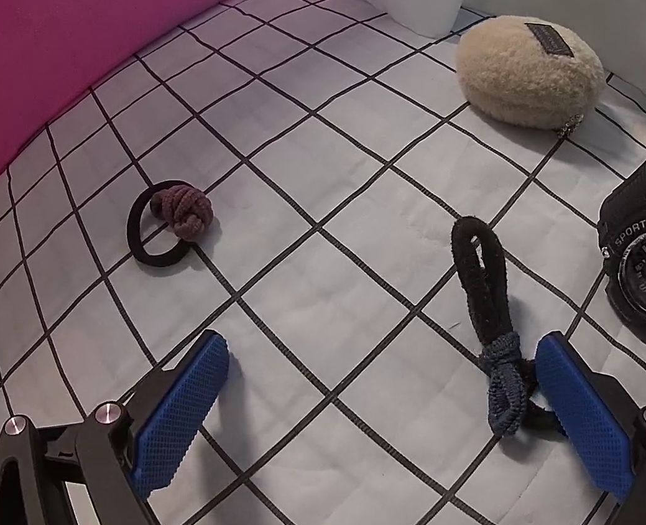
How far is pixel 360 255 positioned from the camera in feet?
0.44

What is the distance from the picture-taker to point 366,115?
0.541 ft

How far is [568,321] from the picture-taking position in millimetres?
113

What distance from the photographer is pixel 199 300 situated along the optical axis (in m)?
0.13

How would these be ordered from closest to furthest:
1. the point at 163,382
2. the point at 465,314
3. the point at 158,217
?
the point at 163,382 → the point at 465,314 → the point at 158,217

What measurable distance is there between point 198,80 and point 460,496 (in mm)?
228

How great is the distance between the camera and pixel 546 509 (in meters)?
0.09

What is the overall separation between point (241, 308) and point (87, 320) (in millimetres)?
69

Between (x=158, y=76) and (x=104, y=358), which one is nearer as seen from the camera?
(x=104, y=358)

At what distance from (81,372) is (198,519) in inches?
2.74

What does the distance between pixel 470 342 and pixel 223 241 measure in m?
0.10

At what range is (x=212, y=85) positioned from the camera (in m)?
0.19

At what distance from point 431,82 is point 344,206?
89mm

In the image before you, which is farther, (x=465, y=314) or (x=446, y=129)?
(x=446, y=129)

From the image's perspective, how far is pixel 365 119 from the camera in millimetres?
164

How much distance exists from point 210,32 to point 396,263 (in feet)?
0.68

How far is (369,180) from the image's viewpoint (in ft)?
0.48

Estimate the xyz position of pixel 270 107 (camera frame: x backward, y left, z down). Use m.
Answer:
(-0.174, 0.027, -0.074)

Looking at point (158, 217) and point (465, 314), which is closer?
point (465, 314)

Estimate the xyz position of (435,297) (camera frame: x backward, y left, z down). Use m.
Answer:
(-0.124, -0.037, 0.012)

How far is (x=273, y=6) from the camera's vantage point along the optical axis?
0.23 meters

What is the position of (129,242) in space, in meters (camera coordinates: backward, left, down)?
(-0.142, 0.080, -0.006)

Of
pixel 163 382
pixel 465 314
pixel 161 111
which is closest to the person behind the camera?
pixel 163 382
